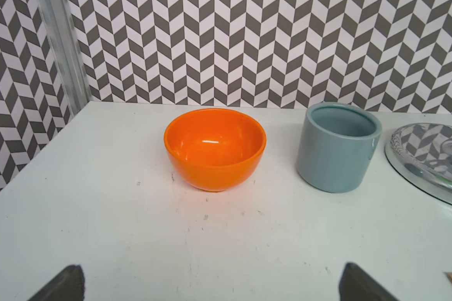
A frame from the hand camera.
How long is the grey-blue cup please (cm)? Roughly is fine.
about 10 cm
distance camera the orange bowl
Give it in cm. Roughly is fine.
about 38 cm
How far is the grey-blue cup from where the picture was taken (cm)? Roughly is fine.
about 27 cm
